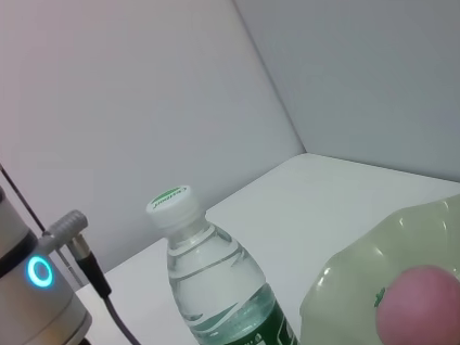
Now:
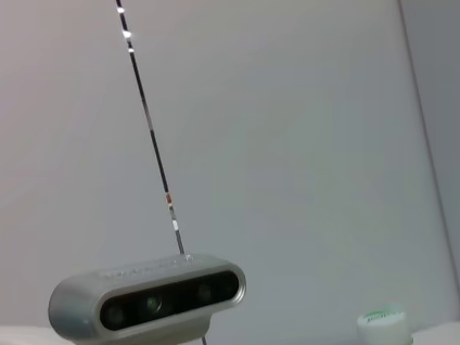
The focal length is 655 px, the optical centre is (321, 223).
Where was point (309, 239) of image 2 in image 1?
[127, 110]
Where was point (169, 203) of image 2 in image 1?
out of view
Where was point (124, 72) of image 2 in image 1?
out of view
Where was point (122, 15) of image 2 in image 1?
out of view
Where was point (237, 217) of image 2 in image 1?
[40, 106]
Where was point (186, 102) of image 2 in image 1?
out of view
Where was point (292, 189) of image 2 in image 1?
[92, 61]
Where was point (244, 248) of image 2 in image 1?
[60, 137]
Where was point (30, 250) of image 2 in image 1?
out of view
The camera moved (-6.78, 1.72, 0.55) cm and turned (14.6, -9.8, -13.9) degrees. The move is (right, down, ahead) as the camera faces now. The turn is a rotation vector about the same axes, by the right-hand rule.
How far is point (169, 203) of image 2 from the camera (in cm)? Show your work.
In image 1: out of view, so can't triangulate
Depth ≈ 82.9 cm
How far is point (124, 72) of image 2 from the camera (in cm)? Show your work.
In image 1: out of view, so can't triangulate
Depth ≈ 80.4 cm
